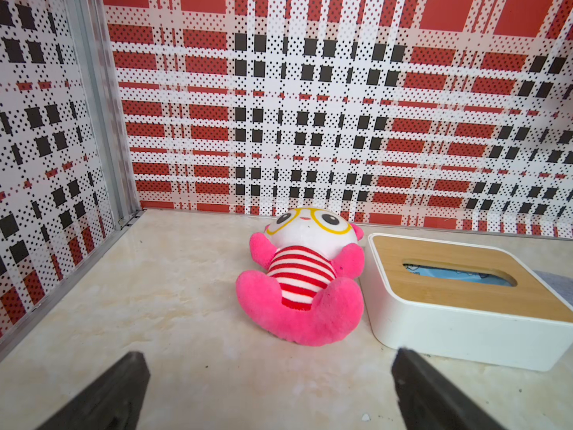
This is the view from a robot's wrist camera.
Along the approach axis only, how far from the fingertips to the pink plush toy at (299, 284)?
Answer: Around 13.5 centimeters forward.
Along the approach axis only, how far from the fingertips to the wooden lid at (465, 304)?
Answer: Around 12.3 centimeters forward.
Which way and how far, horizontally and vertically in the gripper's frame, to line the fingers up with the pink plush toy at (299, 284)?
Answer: Go 2.9 centimeters to the right and 8.0 centimeters down.
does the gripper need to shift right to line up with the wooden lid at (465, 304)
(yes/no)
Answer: yes
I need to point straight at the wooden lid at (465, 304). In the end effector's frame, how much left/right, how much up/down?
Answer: The sideways and vertical offset from the gripper's axis to the wooden lid at (465, 304) is 18.6 centimeters to the right and 9.4 centimeters down.
